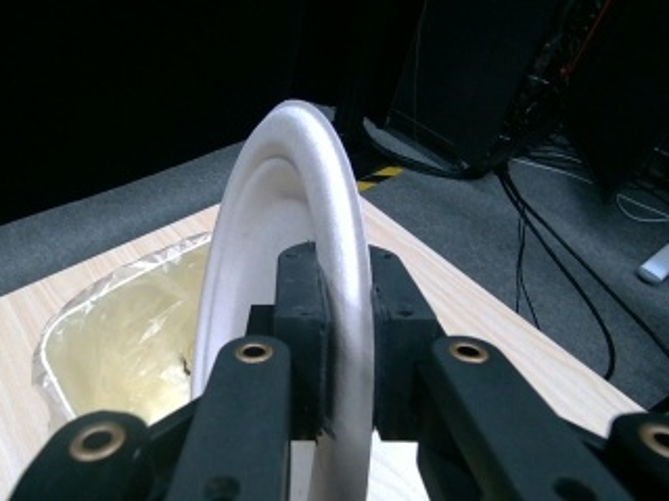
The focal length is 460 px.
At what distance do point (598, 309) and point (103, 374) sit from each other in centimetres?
146.4

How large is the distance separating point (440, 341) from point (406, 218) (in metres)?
1.530

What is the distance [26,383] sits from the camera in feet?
1.187

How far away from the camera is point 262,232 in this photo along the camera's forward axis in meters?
0.190

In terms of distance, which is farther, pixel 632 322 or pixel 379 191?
pixel 379 191

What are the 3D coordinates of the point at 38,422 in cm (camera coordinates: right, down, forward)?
(-23.7, 13.9, 34.3)

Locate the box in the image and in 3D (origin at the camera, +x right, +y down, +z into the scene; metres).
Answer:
(126, 337), at (-0.142, 0.059, 0.298)

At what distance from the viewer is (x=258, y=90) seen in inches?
58.68

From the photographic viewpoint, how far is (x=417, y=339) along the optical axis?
0.078 metres

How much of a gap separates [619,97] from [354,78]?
2.966 feet

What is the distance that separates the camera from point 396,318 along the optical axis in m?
0.077

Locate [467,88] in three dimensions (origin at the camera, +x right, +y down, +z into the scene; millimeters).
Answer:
(452, -557, 1602)

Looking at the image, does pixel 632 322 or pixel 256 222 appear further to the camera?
pixel 632 322

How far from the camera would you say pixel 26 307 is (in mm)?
410

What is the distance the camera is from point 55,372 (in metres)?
0.234

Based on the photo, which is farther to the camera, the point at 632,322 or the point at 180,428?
the point at 632,322

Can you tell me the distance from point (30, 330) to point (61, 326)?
19.2 cm

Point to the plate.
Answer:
[295,224]

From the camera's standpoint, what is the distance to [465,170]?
1.785m
